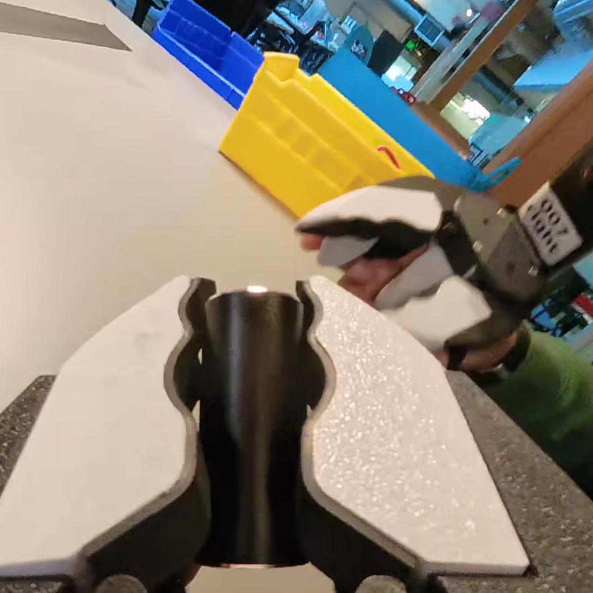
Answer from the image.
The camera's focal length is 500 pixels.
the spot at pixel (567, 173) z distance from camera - 280mm
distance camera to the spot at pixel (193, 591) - 163mm
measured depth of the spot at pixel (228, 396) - 100mm
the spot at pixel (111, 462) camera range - 72mm
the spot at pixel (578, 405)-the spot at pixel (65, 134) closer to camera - The spot at pixel (65, 134)
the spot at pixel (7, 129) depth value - 295mm
